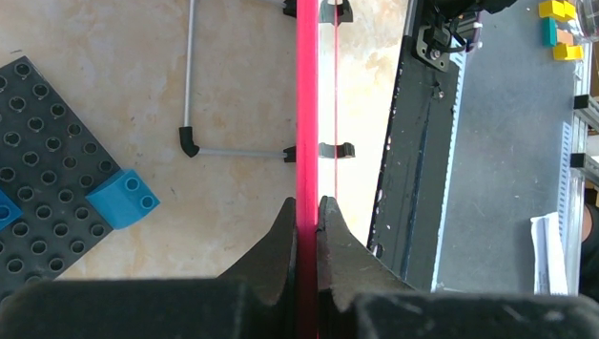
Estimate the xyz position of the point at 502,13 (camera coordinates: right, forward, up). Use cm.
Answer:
(33.6, 66.1, 25.7)

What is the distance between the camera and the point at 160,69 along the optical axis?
334 mm

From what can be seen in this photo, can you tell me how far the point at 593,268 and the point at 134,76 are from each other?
1131mm

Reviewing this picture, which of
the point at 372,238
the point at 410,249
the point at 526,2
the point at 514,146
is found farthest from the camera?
the point at 526,2

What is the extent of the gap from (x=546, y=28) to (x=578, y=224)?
390mm

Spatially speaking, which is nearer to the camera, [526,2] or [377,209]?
[377,209]

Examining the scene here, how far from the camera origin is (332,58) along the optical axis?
1.454 ft

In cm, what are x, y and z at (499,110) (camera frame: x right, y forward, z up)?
(31.9, 64.5, 9.4)

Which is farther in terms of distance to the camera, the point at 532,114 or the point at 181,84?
the point at 532,114

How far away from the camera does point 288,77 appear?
40.8 centimetres

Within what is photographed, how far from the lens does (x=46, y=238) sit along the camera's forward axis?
0.28 meters

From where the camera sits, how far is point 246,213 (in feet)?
1.24

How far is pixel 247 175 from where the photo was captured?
37.8cm

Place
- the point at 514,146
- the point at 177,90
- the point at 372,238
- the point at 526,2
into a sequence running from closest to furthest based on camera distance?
the point at 177,90, the point at 372,238, the point at 514,146, the point at 526,2

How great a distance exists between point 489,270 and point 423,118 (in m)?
0.26

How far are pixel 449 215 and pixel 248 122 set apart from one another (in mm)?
323

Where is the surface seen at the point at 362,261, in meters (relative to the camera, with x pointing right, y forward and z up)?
(0.014, 0.088, -0.019)

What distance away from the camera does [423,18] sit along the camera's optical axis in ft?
1.73

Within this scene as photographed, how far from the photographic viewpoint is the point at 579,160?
2.596 feet

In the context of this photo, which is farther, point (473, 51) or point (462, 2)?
point (473, 51)

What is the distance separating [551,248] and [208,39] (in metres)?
0.68

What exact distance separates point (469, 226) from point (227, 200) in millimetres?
378

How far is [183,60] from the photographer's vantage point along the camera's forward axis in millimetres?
345
